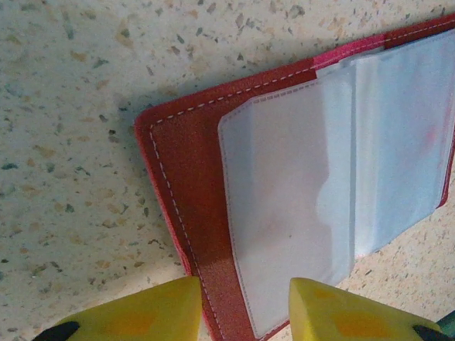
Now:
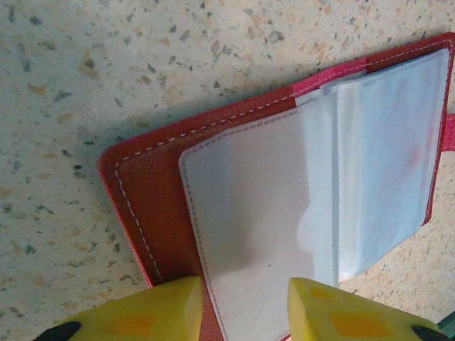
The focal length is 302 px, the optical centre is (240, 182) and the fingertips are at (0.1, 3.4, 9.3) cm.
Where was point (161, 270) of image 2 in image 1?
[189, 234]
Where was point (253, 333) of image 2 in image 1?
[274, 302]
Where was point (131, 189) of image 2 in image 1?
[164, 152]
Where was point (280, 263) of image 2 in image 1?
[300, 235]
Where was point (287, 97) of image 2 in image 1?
[308, 69]
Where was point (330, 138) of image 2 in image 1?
[348, 111]
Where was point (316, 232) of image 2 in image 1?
[335, 206]
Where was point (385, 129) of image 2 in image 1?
[403, 106]
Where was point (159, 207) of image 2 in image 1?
[189, 172]
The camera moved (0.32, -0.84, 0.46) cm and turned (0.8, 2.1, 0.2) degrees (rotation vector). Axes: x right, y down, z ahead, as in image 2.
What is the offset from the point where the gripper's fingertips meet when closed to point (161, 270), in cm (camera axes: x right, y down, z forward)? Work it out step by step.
Match in image 1: (189, 234)
Lens distortion: small
With the camera's turn undone = (189, 234) rotated by (-0.8, -2.1, -0.2) degrees = (178, 239)
Disparity in y = 239 - 270 = -31 px
Pixels from centre = 239 - 182 = 57 px
Depth = (focal length · move down - pixels from centre · move ahead) / disparity = (302 · (-0.84) - 57 · 0.46) / (-31) = (-253.68 - 26.22) / (-31) = -279.9 / (-31) = 9.0 cm
Right of the camera = (x - centre x) · depth / focal length = (161 - 240) · 9.0 / 302 = -2.4 cm
Down from the camera = (y - centre y) · depth / focal length = (270 - 182) · 9.0 / 302 = 2.6 cm
From the fingertips = (right, down, depth) - fingertips = (-2.4, 2.6, 9.0) - (0.1, 3.4, 9.3) = (-2.5, -0.8, -0.3) cm
Would closing now pinch that exact spot? maybe
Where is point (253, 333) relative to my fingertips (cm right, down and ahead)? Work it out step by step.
Match in image 1: (274, 302)
Lens distortion: small
With the camera's turn undone = (274, 302) rotated by (-0.8, -2.1, -0.2) degrees = (263, 306)
Disparity in y = 306 - 333 = -27 px
Pixels from centre = 306 - 182 = 124 px
Depth = (focal length · move down - pixels from centre · move ahead) / disparity = (302 · (-0.84) - 124 · 0.46) / (-27) = (-253.68 - 57.04) / (-27) = -310.72 / (-27) = 11.5 cm
Right of the camera = (x - centre x) · depth / focal length = (253 - 240) · 11.5 / 302 = 0.5 cm
Down from the camera = (y - centre y) · depth / focal length = (333 - 182) · 11.5 / 302 = 5.8 cm
From the fingertips = (right, down, depth) - fingertips = (0.5, 5.8, 11.5) - (0.1, 3.4, 9.3) = (0.4, 2.4, 2.2) cm
Would closing now pinch that exact spot? no
